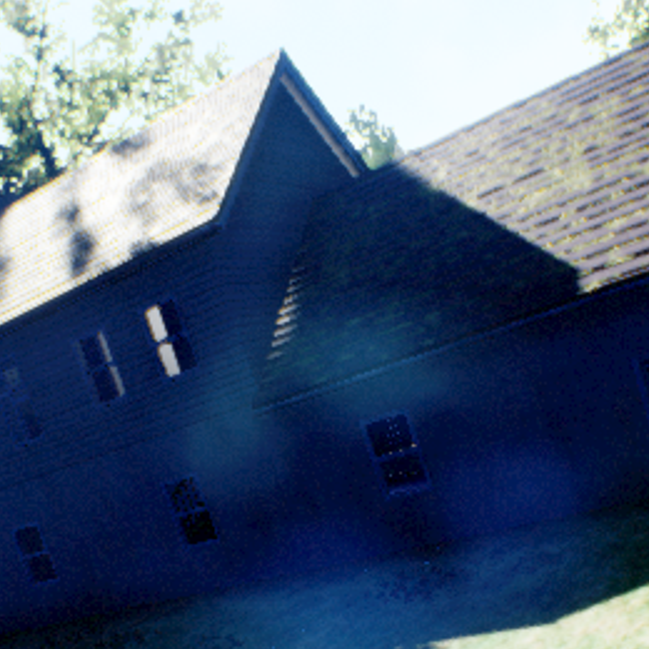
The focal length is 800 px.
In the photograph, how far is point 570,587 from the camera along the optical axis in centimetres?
936

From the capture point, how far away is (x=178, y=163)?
62.7 ft

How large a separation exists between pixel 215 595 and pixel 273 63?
12.4 m

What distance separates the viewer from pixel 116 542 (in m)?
17.7

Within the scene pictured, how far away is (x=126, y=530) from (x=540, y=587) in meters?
10.8

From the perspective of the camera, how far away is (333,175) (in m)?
22.2

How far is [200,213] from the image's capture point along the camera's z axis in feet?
52.9

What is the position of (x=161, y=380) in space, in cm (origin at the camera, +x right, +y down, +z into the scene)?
(-338, 126, 1677)

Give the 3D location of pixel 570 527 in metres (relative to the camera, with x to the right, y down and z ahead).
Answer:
(3.91, 3.25, 12.19)

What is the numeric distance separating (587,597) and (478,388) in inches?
209

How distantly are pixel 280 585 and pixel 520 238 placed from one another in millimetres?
7829

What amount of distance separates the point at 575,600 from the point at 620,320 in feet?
17.1

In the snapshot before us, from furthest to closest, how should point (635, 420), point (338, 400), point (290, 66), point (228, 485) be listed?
point (290, 66), point (228, 485), point (338, 400), point (635, 420)

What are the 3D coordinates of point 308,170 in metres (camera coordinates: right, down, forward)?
(-0.37, -3.62, 20.98)

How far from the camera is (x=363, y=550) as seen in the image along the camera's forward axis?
14899mm

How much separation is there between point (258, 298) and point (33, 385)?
228 inches

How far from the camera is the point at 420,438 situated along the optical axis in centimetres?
1423

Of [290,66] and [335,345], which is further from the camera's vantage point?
[290,66]

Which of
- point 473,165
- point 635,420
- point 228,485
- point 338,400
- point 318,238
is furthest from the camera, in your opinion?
point 318,238

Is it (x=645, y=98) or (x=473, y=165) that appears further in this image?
(x=473, y=165)

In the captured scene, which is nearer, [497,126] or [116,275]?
[116,275]

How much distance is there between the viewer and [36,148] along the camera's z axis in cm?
3470

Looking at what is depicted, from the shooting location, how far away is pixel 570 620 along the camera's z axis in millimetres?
8288
